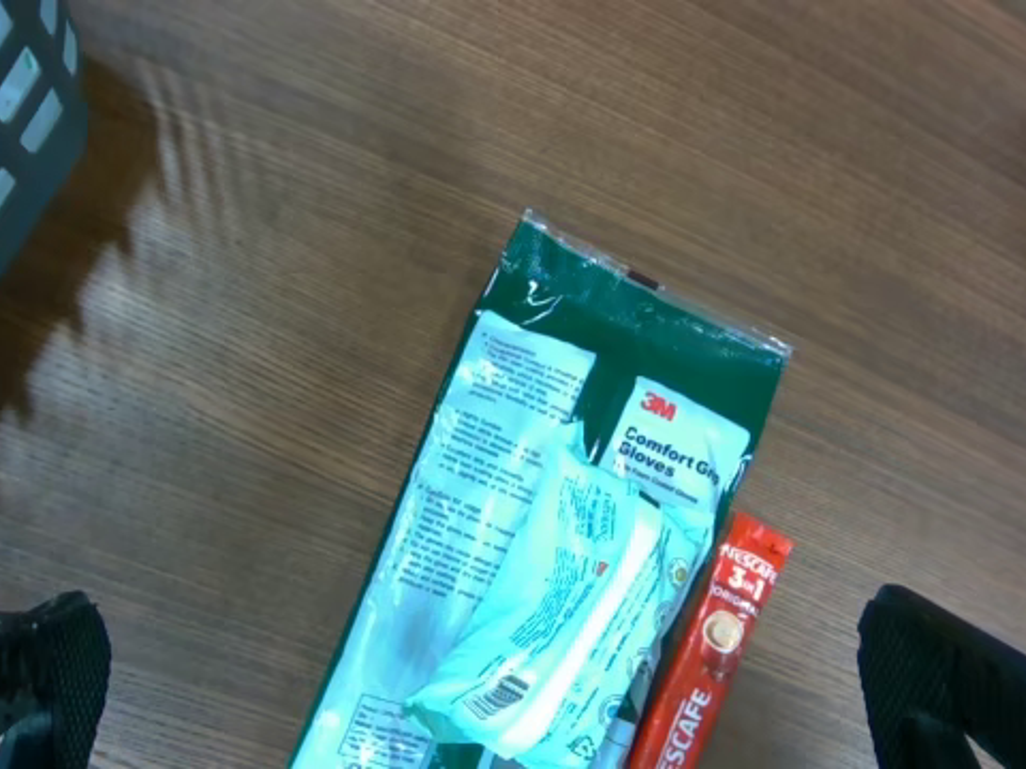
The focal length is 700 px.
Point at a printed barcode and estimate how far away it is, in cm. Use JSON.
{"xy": [505, 695], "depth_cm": 24.0}
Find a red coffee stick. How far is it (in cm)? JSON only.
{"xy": [751, 556], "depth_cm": 30.3}
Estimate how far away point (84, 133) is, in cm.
27.2
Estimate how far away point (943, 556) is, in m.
0.334
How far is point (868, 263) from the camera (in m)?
0.347
